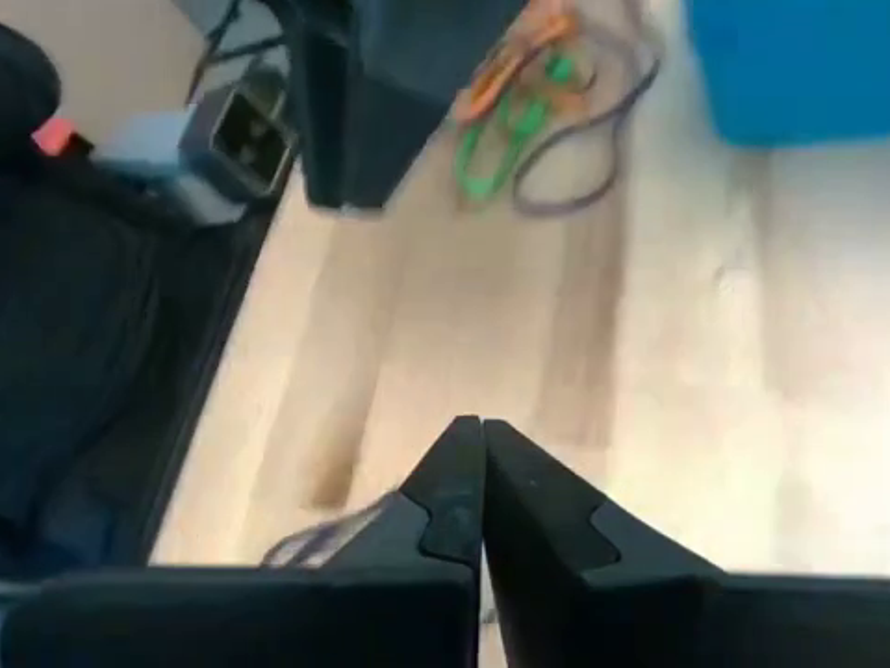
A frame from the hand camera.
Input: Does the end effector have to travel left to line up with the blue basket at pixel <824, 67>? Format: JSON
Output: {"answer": false}
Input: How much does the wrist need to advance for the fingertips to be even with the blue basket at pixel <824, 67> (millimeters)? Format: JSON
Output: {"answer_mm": 96}
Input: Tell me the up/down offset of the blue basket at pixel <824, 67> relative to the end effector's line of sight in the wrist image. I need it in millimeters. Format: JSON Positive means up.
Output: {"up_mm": 68}
